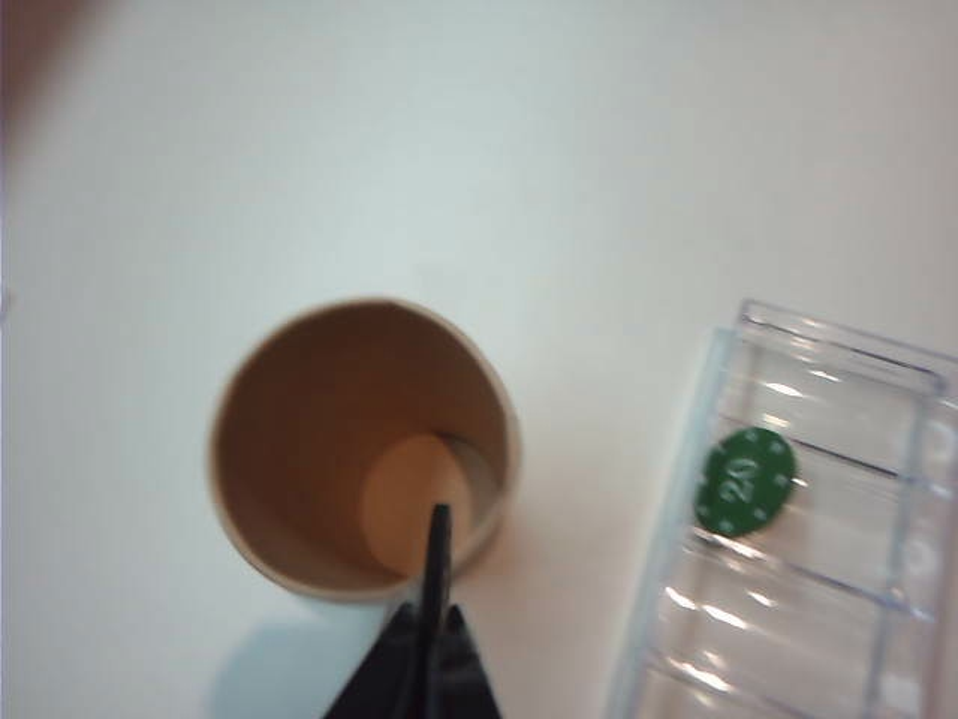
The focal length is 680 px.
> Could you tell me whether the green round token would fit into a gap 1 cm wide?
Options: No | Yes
No
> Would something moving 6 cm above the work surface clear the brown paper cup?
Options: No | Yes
No
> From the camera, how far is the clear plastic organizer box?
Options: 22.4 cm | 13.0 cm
22.4 cm
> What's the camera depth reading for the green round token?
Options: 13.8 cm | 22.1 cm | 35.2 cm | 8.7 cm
22.1 cm
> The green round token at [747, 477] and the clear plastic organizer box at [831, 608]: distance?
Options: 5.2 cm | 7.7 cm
5.2 cm
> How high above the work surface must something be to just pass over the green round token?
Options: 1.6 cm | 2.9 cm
2.9 cm
